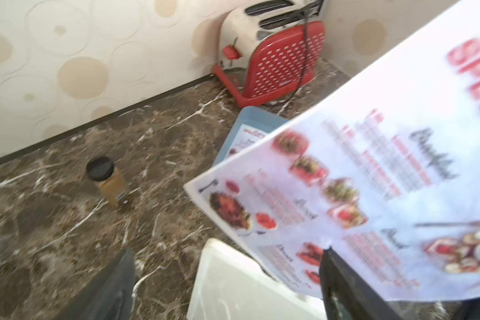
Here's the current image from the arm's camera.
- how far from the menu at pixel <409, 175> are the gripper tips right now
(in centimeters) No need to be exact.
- It measures 9 cm.
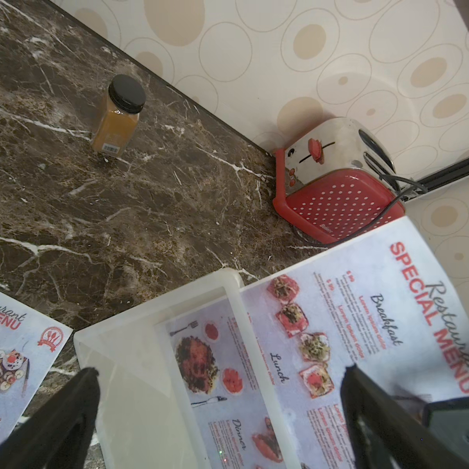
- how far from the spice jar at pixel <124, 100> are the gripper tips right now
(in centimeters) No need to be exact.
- It measures 31 cm.
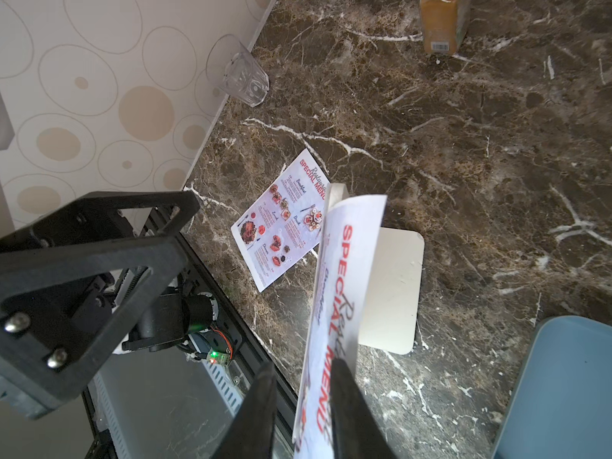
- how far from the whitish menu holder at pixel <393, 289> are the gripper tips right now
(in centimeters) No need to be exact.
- It measures 26 cm.
